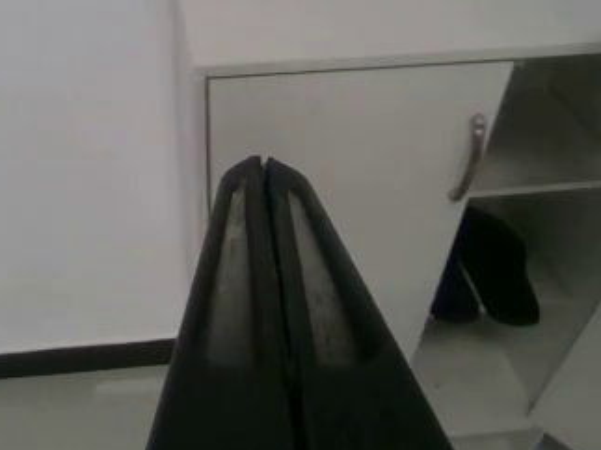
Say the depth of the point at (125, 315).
1.156 m
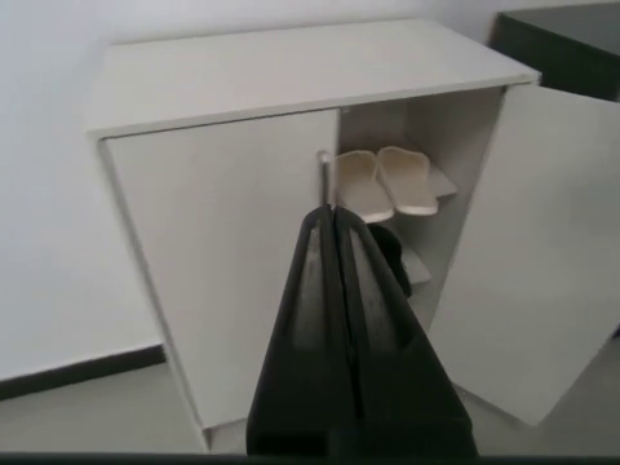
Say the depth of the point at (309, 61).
0.605 m
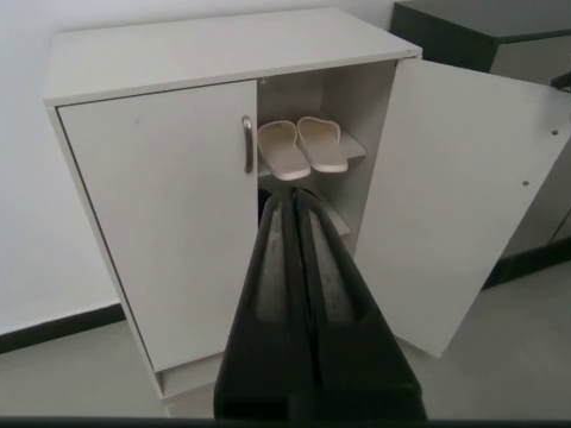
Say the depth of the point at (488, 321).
1.360 m
